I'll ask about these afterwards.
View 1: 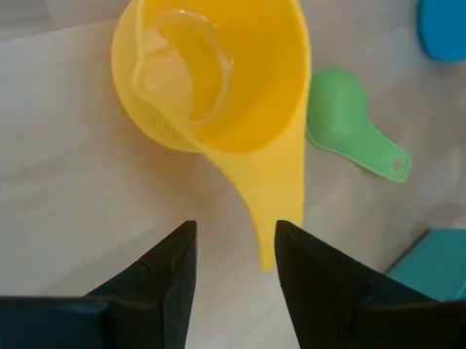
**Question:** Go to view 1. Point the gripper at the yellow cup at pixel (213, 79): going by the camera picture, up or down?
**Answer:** up

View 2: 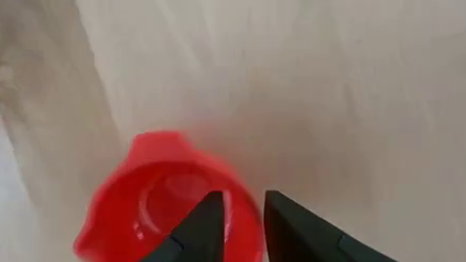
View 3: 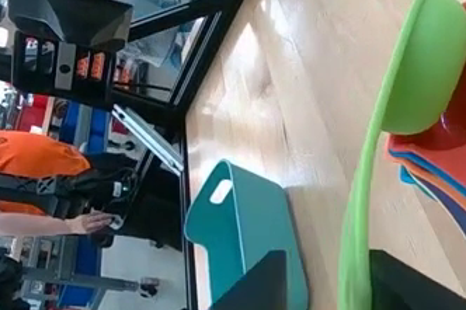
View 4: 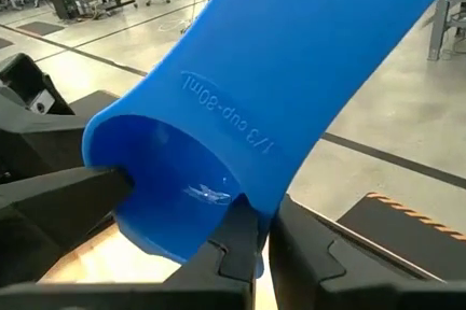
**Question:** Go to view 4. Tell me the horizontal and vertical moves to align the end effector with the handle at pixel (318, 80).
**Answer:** right: 1.3 cm, then up: 4.1 cm

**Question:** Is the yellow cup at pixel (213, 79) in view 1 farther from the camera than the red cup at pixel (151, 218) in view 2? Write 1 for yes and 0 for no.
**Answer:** 1

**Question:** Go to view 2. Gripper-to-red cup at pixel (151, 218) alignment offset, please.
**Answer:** left: 3.0 cm, then down: 0.6 cm

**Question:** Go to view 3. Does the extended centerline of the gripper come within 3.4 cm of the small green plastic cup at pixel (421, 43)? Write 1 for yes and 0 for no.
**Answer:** 0

